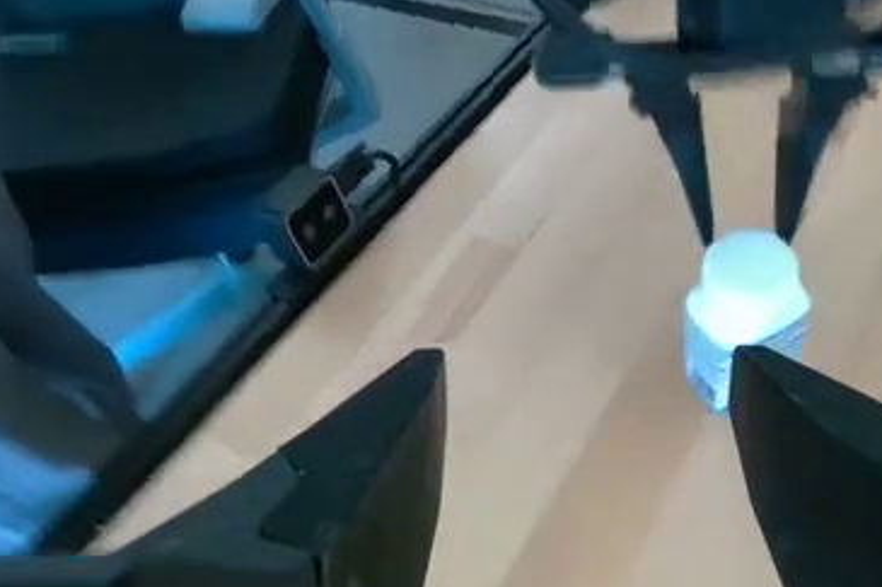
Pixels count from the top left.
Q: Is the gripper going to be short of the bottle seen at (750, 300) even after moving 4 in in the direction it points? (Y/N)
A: Y
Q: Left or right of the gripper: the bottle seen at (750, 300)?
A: Right
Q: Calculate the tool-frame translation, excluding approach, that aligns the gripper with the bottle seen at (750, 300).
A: Right by 3.3 in, down by 3.1 in
